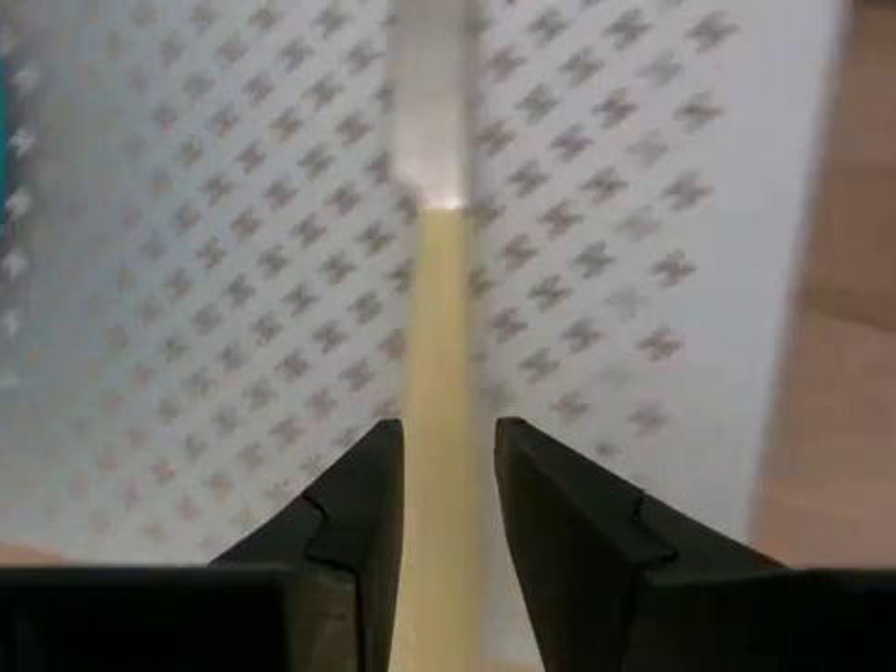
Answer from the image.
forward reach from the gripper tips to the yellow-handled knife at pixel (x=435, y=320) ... 0.03 metres
